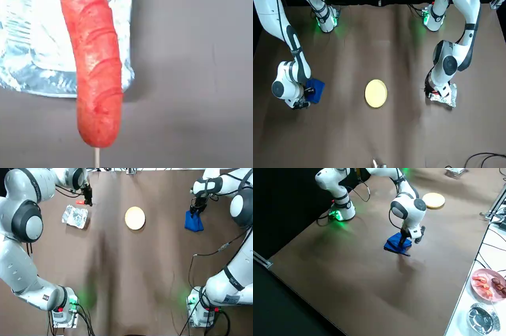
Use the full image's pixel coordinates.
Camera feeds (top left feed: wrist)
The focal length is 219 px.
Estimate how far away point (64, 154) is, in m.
0.304
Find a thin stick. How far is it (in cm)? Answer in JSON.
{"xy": [97, 159], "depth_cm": 14.3}
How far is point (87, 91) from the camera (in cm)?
11.5
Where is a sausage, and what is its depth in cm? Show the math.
Pixel: (92, 61)
Opposite edges: (75, 63), (119, 57)
Size in the image = sqrt((119 - 75)^2 + (63 - 57)^2) = 44 px
Actual size ≈ 2.4 cm
Distance = focal length * actual size / size in the image = 219 * 2.4 / 44 = 11.9 cm
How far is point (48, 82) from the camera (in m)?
0.254
